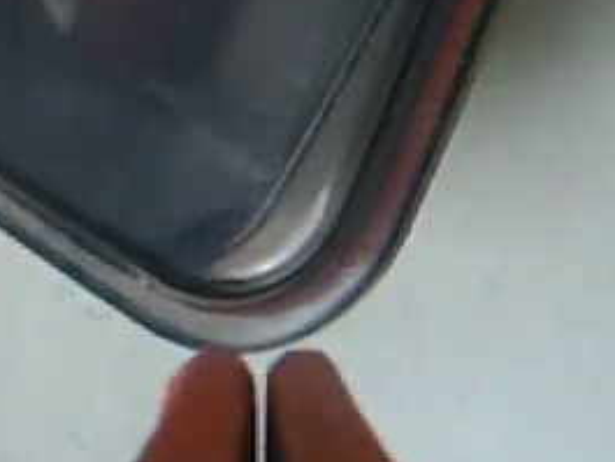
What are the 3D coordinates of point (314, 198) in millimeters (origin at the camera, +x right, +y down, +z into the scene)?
(1, -6, 199)

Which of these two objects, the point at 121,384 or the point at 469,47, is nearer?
the point at 469,47

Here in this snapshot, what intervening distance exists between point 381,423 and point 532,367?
0.041m

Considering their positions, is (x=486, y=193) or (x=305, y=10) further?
(x=486, y=193)

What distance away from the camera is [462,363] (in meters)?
0.269

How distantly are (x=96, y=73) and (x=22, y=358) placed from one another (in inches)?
5.54

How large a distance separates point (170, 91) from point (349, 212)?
0.142ft

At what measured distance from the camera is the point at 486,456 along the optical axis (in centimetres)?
26.8

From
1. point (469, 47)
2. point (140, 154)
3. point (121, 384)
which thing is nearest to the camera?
point (469, 47)

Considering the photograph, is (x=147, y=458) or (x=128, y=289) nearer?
(x=147, y=458)

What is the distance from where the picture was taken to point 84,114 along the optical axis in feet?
0.734

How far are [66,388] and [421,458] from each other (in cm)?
10.9

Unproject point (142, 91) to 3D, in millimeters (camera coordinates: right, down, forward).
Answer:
(-32, -27, 216)

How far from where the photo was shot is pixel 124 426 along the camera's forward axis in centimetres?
31.9

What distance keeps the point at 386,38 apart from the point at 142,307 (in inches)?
2.79

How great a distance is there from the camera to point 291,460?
0.095 meters

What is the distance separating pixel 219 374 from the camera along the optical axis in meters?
0.110

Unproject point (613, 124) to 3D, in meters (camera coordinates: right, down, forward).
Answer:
(0.065, -0.023, 0.248)

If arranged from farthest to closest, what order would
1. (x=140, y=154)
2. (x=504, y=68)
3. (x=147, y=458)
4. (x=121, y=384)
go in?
1. (x=121, y=384)
2. (x=504, y=68)
3. (x=140, y=154)
4. (x=147, y=458)

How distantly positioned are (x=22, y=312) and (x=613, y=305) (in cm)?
17.2

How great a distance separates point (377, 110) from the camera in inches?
7.61

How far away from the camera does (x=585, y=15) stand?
248 mm

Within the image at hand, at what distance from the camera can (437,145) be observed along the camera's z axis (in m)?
0.197
